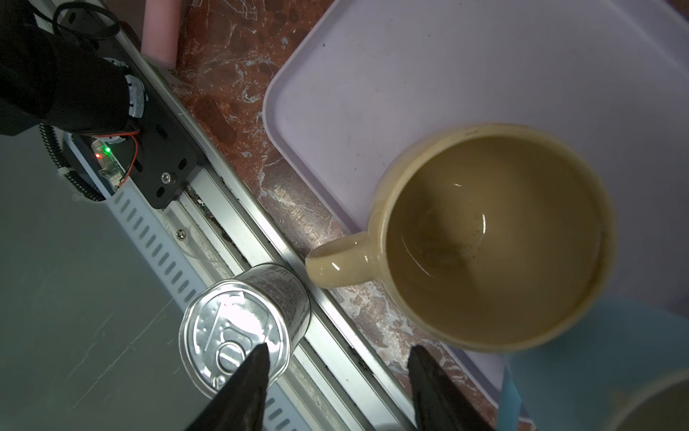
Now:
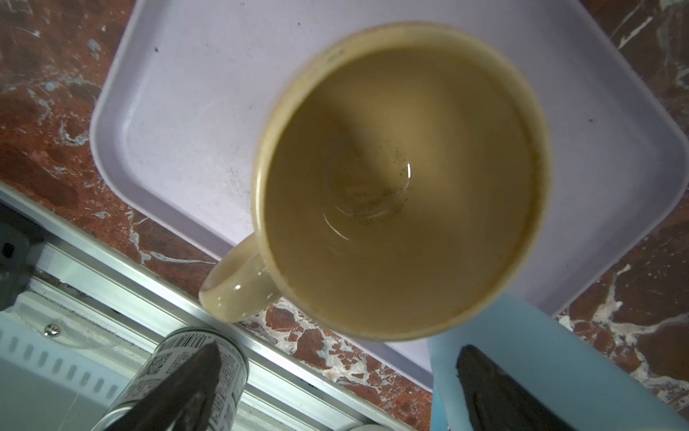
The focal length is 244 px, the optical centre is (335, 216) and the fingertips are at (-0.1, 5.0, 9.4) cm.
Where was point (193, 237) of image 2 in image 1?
[312, 185]
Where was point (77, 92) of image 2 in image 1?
[263, 68]
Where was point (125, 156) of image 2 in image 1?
[279, 114]
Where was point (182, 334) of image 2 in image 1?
[267, 266]
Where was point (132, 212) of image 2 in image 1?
[266, 156]
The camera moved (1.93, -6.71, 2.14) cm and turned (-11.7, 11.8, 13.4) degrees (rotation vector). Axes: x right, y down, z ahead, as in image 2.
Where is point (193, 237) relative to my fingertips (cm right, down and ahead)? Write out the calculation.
In image 1: (312, 185)
Lens distortion: small
Corrected for the turn = (312, 185) rotated by (11.7, -11.8, -13.4) degrees = (244, 143)
Disparity in y = 143 - 237 = -94 px
Pixels from centre = 143 - 216 = -73 px
Depth = (focal length * move down - pixels from centre * move ahead) / disparity = (244 * (-6.71) - (-73) * 2.14) / (-94) = (-1637.24 - (-156.22)) / (-94) = -1481.02 / (-94) = 15.8 cm
Right of the camera: about -9.2 cm
Down from the camera: about 1.2 cm
From the fingertips = (right, down, depth) - fingertips = (-9.2, 1.2, 15.8) - (-0.1, 5.0, 9.4) = (-9.1, -3.8, 6.4) cm
Would the fingertips close on that exact spot? no
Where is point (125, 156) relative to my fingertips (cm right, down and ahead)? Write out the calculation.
In image 1: (279, 114)
Lens distortion: small
Corrected for the turn = (279, 114) rotated by (11.7, -11.8, -13.4) degrees = (178, 63)
Disparity in y = 63 - 156 = -93 px
Pixels from centre = 63 - 216 = -153 px
Depth = (focal length * move down - pixels from centre * move ahead) / disparity = (244 * (-6.71) - (-153) * 2.14) / (-93) = (-1637.24 - (-327.42)) / (-93) = -1309.82 / (-93) = 14.1 cm
Right of the camera: about -12.1 cm
Down from the camera: about -3.3 cm
From the fingertips = (right, down, depth) - fingertips = (-12.1, -3.3, 14.1) - (-0.1, 5.0, 9.4) = (-12.0, -8.3, 4.7) cm
Would the fingertips close on that exact spot? no
